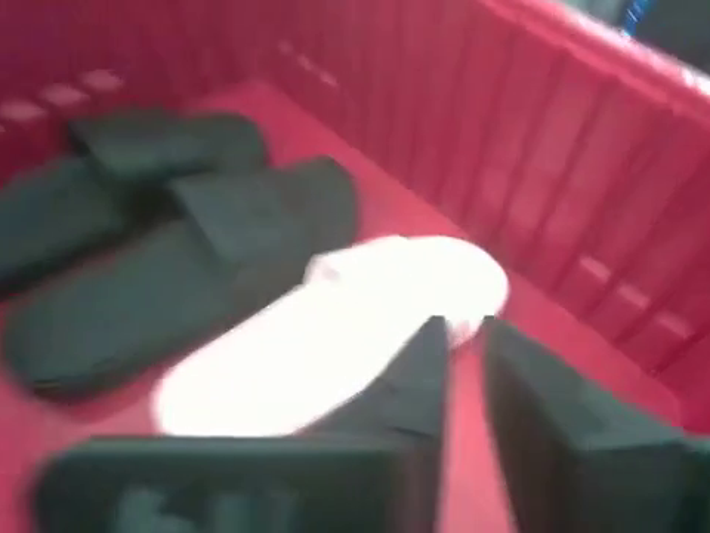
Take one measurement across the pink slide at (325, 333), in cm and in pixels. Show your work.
Actual span ≈ 25.6 cm
Edges: (157, 424), (482, 250)
Span in the image = √((482 - 157)² + (424 - 250)²) = 369 px
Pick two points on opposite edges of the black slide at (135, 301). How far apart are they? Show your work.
Actual span ≈ 27.0 cm
Edges: (21, 382), (335, 163)
Span in the image = √((335 - 21)² + (382 - 163)²) = 383 px
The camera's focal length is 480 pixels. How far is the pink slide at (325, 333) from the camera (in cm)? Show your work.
Depth = focal length · actual span / span in the image = 480 · 25.6 / 369 = 33.3 cm
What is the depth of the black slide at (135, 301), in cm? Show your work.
Depth = focal length · actual span / span in the image = 480 · 27.0 / 383 = 33.8 cm
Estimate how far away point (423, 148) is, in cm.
42.5
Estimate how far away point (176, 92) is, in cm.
46.0
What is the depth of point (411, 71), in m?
0.379
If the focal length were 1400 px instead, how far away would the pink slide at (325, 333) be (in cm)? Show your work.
Depth = focal length · actual span / span in the image = 1400 · 25.6 / 369 = 97.1 cm
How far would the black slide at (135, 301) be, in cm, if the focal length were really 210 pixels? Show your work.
Depth = focal length · actual span / span in the image = 210 · 27.0 / 383 = 14.8 cm
